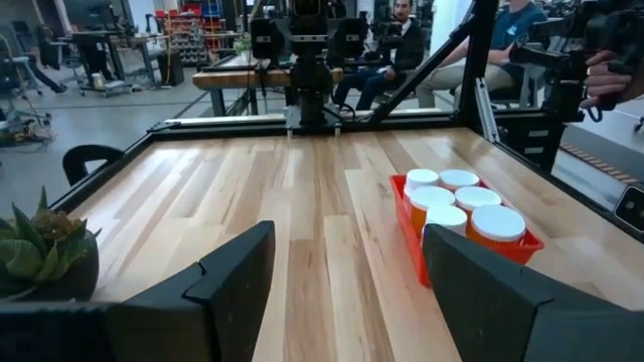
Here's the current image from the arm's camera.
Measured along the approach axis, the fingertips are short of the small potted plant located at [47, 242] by 134 mm.
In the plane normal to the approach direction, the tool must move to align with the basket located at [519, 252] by 157 mm to the right and 95 mm down.
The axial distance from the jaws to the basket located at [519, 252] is 145 mm.
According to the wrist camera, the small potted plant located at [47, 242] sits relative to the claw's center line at 79 mm down.
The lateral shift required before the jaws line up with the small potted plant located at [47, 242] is 236 mm to the left.
